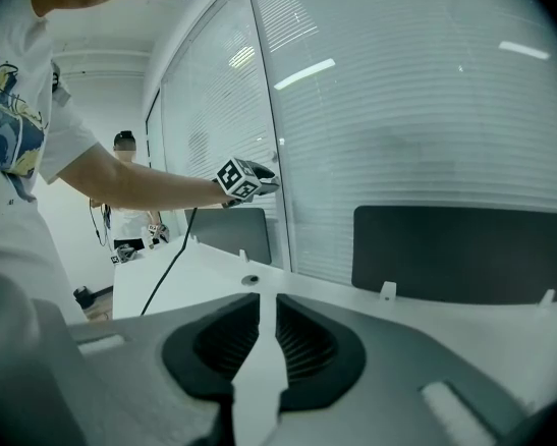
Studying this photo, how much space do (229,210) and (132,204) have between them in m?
0.434

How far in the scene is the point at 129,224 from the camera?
92.6 centimetres

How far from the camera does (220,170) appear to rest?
32.2cm

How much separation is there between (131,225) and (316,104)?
57.26 inches

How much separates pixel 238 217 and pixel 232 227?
0.254 ft

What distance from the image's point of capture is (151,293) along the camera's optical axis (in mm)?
455

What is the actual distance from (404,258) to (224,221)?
27.25 inches

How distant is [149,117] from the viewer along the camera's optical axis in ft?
4.470

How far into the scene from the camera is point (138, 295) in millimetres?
435

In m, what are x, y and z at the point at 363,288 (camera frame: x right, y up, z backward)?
(0.238, -0.184, -0.390)

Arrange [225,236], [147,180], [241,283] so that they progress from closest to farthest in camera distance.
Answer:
1. [147,180]
2. [241,283]
3. [225,236]

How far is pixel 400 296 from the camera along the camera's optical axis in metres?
0.331

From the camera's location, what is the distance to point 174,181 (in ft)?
0.920

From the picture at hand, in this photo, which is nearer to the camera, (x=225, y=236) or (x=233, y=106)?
(x=233, y=106)

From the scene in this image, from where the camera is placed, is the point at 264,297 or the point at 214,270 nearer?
the point at 264,297

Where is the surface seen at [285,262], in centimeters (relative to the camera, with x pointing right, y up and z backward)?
(2.7, -14.6, -56.7)

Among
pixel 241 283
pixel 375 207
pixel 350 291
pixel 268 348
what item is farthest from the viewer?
pixel 241 283

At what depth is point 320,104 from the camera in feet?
1.190

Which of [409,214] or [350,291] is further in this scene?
[350,291]

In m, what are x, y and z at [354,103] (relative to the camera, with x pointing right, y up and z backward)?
(0.201, 0.302, -0.313)

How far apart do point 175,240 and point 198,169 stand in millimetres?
654

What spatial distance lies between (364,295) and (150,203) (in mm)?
571

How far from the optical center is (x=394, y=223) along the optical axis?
0.310m
